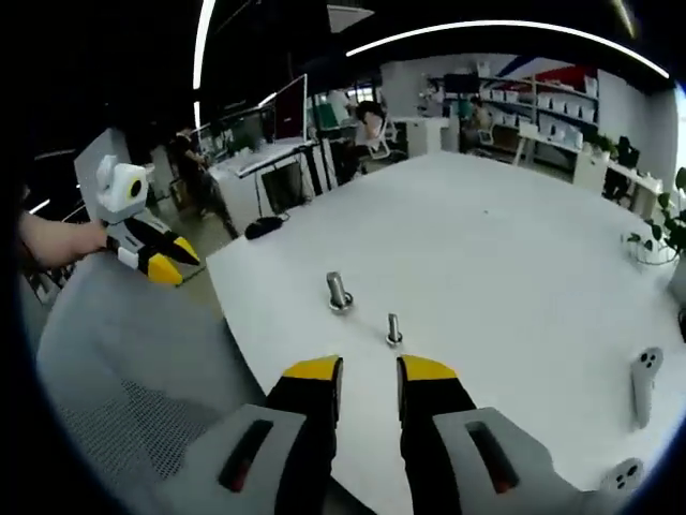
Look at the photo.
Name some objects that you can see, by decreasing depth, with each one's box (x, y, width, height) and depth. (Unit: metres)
1. white desk: [390, 116, 70, 42], 2.979 m
2. computer monitor: [444, 73, 36, 20], 2.790 m
3. white desk: [208, 141, 129, 93], 1.906 m
4. computer monitor: [273, 74, 35, 68], 0.679 m
5. black computer mouse: [244, 217, 39, 23], 0.575 m
6. metal bolt: [326, 271, 27, 42], 0.319 m
7. metal bolt: [387, 313, 16, 34], 0.262 m

